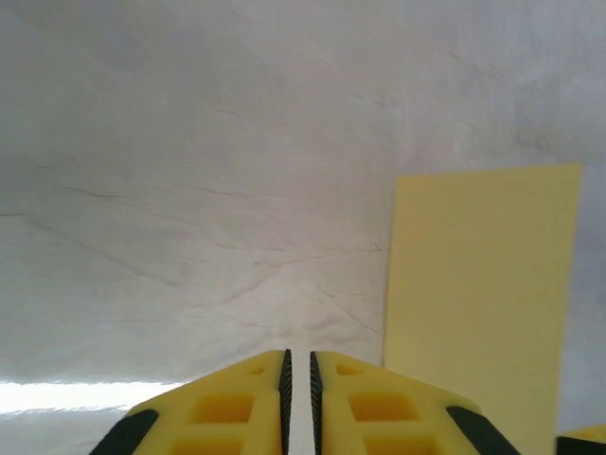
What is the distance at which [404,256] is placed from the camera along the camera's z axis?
216 millimetres

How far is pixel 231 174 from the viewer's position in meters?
0.163

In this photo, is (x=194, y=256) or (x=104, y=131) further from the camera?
(x=194, y=256)

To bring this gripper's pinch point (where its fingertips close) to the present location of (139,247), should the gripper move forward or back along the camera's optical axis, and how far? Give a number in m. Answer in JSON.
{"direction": "forward", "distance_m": 0.054}

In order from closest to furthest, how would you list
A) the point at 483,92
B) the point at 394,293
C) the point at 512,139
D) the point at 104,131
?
the point at 104,131 → the point at 394,293 → the point at 483,92 → the point at 512,139

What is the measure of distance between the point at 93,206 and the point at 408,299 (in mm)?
167

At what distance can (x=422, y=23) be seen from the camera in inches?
8.31

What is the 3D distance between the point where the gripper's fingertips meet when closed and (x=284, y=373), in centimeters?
1.7

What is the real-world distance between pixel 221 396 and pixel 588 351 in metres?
0.456

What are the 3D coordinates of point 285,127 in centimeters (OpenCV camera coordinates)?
(-0.6, -4.7, 17.4)

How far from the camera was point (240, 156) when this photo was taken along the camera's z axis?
6.48 inches

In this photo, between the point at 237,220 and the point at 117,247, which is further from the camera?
the point at 237,220

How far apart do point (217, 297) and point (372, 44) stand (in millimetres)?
151

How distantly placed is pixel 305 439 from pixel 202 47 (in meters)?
0.200

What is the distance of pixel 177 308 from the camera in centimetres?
15.7

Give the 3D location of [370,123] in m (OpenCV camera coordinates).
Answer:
(0.039, -0.056, 0.200)

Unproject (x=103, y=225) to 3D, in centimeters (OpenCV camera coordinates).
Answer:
(-7.3, -0.1, 13.9)

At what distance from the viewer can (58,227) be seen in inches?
5.19

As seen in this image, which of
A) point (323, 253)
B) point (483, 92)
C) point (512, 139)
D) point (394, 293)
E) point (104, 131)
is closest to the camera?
point (104, 131)

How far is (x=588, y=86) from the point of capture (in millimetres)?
320

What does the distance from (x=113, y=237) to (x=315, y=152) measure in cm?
9.9

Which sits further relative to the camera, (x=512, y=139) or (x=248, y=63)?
(x=512, y=139)

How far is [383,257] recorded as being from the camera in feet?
0.709

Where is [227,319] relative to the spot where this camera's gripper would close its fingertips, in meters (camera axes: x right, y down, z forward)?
(-0.033, 0.006, 0.077)

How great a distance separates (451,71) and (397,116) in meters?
0.055

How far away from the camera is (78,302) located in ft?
0.452

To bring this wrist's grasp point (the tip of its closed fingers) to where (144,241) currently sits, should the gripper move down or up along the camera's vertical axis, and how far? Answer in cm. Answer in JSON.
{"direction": "up", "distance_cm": 3.0}
